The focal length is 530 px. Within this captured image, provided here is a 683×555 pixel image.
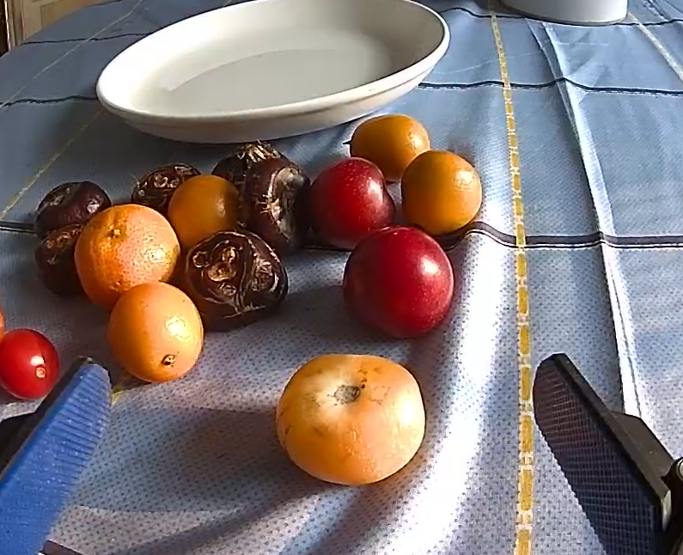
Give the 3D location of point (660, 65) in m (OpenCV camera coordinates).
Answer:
(0.260, -0.162, 0.345)

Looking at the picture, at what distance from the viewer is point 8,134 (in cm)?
37.6

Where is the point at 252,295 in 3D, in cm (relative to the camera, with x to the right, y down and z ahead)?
(-3.4, 0.7, 20.2)

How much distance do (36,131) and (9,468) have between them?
393 mm

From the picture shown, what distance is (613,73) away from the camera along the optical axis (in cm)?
34.1

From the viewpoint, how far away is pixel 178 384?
191mm

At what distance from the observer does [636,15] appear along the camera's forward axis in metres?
0.433

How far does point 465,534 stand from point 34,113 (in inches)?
18.11

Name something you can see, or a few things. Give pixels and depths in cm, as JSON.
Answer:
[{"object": "pale orange fruit", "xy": [350, 417], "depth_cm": 14.2}]

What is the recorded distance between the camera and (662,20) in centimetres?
41.8

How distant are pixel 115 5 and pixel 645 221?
0.734 metres

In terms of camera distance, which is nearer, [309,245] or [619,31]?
[309,245]

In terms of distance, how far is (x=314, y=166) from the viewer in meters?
0.286

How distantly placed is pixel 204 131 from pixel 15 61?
448mm

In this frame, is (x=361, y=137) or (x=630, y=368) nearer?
(x=630, y=368)

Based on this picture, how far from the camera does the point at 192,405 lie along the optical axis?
18.4cm

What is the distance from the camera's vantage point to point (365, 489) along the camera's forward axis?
154mm

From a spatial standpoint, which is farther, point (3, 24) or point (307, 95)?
point (3, 24)
